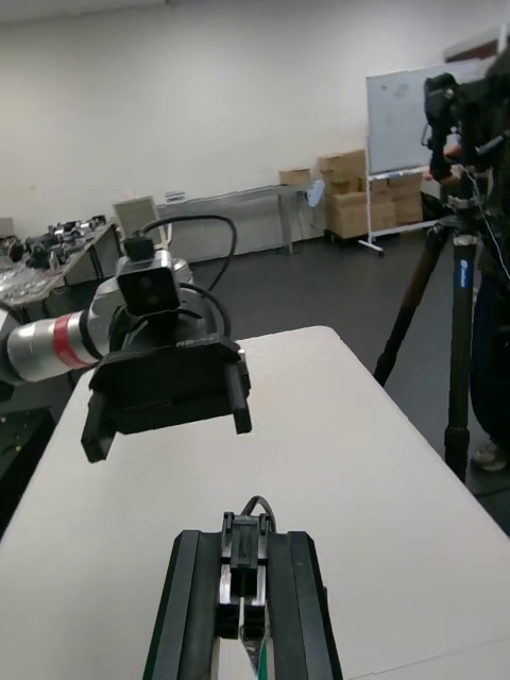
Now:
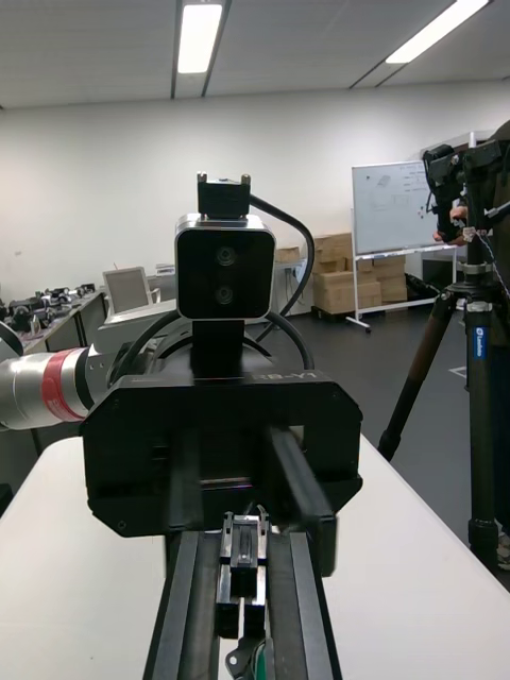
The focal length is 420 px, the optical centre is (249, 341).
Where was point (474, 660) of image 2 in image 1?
[420, 521]
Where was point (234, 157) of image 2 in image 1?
[240, 70]
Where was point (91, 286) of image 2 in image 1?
[102, 218]
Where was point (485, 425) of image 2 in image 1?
[464, 348]
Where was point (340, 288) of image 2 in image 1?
[353, 210]
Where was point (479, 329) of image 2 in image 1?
[464, 262]
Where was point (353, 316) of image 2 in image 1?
[366, 239]
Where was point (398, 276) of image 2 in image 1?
[414, 196]
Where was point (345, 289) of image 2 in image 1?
[358, 211]
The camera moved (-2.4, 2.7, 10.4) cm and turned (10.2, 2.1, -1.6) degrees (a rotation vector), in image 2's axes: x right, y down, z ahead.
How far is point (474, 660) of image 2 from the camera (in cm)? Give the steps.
In image 1: (420, 521)
Lens distortion: small
Without the rotation = (420, 521) rotated by (-10.2, -2.1, 1.6) degrees = (412, 619)
Parallax in x = 412 - 474 = -62 px
Pixels from centre = 412 - 249 = 163 px
Depth = (focal length * move right - pixels from centre * move ahead) / parallax = (420 * (-2.4) - 163 * 10.4) / (-62) = (-1008 - 1695.2) / (-62) = -2703.2 / (-62) = 43.6 cm
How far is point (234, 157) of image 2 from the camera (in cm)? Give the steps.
In image 1: (240, 70)
Lens distortion: small
Without the rotation = (240, 70) rotated by (-10.2, -2.1, 1.6) degrees = (232, 165)
Parallax in y = 165 - 157 = 8 px, too small to triangulate
Depth ≈ 476.1 cm
